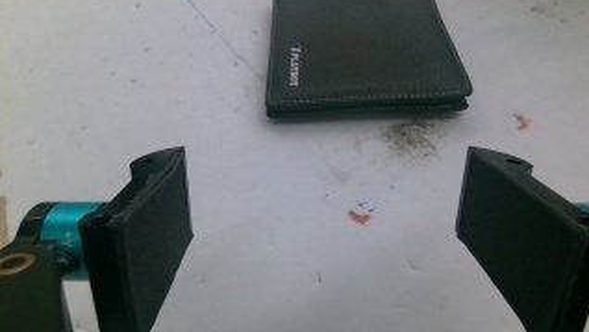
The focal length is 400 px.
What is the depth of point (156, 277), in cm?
8.3
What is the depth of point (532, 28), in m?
0.24
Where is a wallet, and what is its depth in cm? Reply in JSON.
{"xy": [365, 47], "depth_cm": 21.2}
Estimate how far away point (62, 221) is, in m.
0.08
